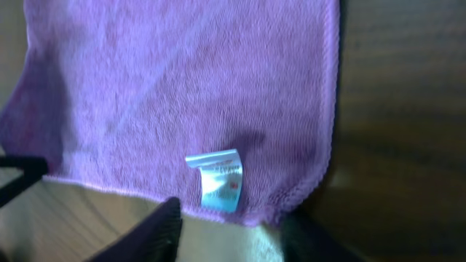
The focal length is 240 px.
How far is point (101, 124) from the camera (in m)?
0.169
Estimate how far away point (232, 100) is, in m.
0.105
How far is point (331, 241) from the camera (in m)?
0.061
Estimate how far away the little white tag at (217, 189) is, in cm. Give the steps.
True span ≈ 2.7 cm
Endpoints: (212, 153), (221, 210)
Apparent span = √((221 − 212)² + (210 − 153)²) = 58 px
Distance from the camera = focal length × true span ÷ apparent span = 240 × 2.7 ÷ 58 = 11.2 cm
